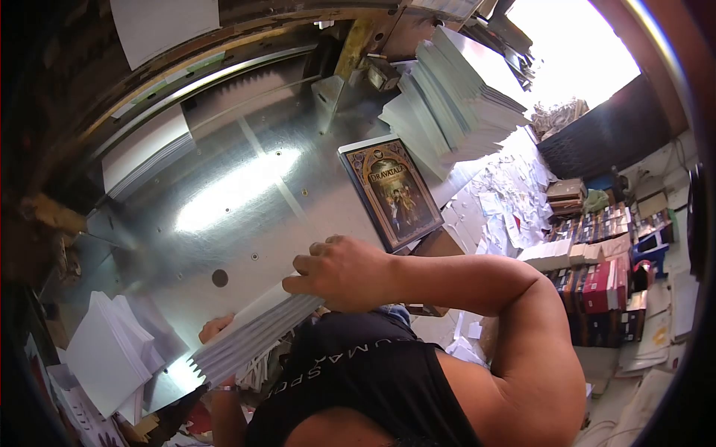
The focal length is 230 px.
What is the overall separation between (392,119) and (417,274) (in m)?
0.546

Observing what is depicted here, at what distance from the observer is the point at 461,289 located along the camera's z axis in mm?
249

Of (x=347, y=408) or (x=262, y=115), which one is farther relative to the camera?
(x=262, y=115)

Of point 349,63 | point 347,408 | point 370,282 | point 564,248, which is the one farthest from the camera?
point 564,248

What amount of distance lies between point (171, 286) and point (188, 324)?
0.101 meters

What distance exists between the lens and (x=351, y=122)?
680mm

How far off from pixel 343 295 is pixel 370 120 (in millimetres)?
598

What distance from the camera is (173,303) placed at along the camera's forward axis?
0.404m

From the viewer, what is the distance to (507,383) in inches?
5.07

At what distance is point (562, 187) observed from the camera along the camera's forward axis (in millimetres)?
1686

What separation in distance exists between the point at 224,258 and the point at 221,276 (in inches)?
1.69

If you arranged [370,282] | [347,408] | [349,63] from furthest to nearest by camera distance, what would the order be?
[349,63] → [370,282] → [347,408]

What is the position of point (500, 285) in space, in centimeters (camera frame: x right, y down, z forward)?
(18.2, 7.5, 23.3)

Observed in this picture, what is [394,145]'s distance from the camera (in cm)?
65.8

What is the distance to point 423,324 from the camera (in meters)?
1.208

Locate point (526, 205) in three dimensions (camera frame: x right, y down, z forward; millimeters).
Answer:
(1736, -184, 1810)

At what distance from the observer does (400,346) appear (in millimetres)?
233

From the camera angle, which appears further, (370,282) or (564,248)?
(564,248)

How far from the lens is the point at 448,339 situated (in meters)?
1.308

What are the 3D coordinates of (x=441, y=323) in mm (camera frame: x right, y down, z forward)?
(565, 629, 1291)

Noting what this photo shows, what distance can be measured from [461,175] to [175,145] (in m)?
0.893

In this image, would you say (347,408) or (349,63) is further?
(349,63)

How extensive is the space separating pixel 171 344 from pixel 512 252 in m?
2.200
